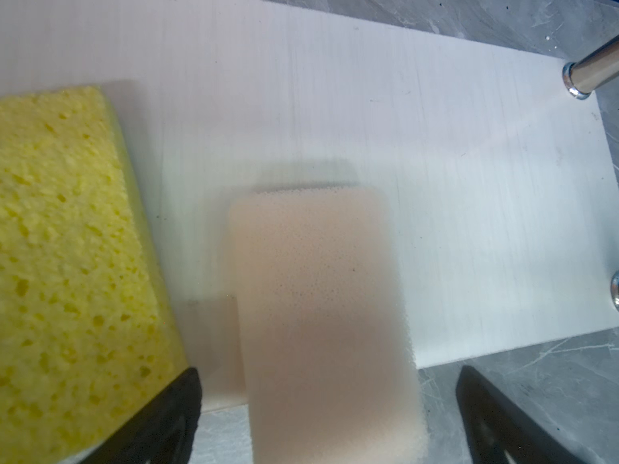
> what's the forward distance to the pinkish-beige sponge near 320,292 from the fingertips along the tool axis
The pinkish-beige sponge near 320,292: 2.5 centimetres.
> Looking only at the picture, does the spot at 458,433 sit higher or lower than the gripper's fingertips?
The spot at 458,433 is lower in the picture.
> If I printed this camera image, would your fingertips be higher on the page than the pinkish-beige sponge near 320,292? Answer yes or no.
No.
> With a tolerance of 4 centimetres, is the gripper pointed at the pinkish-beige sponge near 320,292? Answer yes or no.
yes
